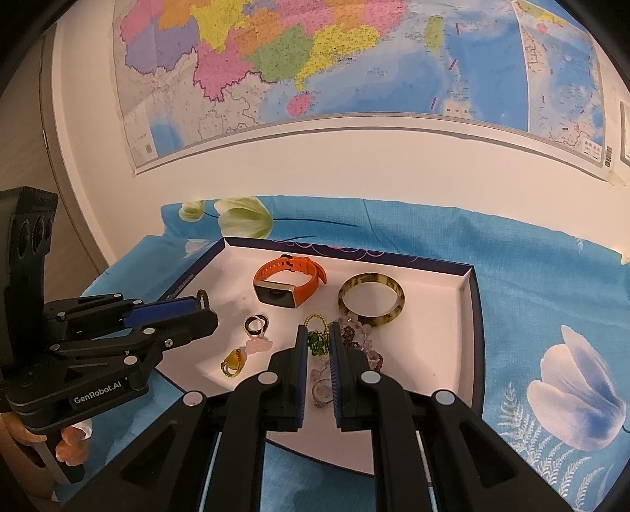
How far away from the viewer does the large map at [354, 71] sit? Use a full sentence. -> Seen from the camera, the large map at [354, 71] lies at a depth of 19.8 cm.
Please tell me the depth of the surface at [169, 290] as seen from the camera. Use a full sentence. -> From where the picture was taken, the surface at [169, 290] is about 23.4 cm away.
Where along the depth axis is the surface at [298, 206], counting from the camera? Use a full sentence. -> The surface at [298, 206] lies at roughly 32.8 cm from the camera.
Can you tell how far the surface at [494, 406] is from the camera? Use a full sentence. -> The distance between the lens and the surface at [494, 406] is 11.9 cm.
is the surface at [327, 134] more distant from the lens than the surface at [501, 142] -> yes
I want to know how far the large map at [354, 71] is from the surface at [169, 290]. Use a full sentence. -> The vector from the large map at [354, 71] to the surface at [169, 290] has a length of 32.3 cm.
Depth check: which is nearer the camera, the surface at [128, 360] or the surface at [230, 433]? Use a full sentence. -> Between the surface at [128, 360] and the surface at [230, 433], the one that comes first in depth is the surface at [230, 433].
